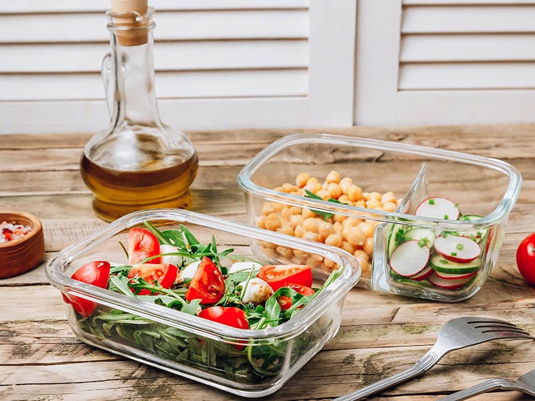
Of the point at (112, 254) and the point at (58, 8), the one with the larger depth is the point at (58, 8).
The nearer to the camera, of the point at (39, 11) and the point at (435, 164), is the point at (435, 164).
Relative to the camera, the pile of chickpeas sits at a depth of 77.9 cm.
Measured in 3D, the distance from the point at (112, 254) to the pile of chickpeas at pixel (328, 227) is 15.1 cm.
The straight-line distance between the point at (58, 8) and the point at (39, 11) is 1.9 cm.
